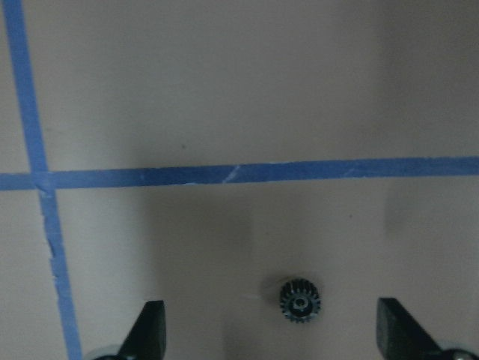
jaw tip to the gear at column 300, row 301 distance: 4 centimeters
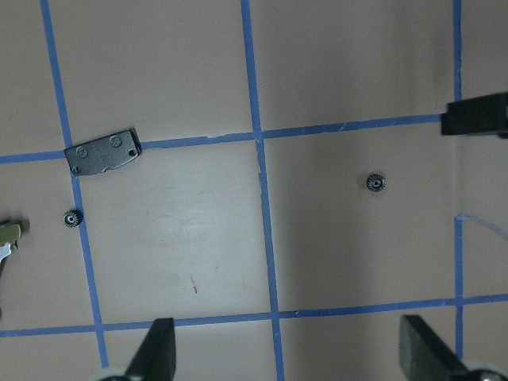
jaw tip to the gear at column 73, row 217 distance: 40 centimeters
